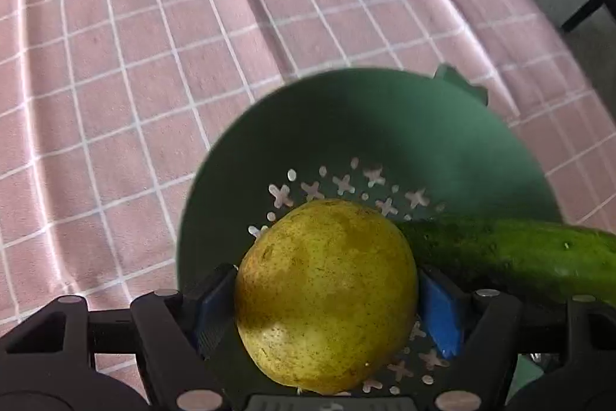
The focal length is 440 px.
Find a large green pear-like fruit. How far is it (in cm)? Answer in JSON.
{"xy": [326, 284], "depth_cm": 11.7}
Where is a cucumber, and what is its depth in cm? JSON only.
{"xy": [526, 258], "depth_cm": 13.7}
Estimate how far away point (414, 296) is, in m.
0.127
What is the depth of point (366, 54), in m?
0.324
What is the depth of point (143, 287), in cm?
23.2
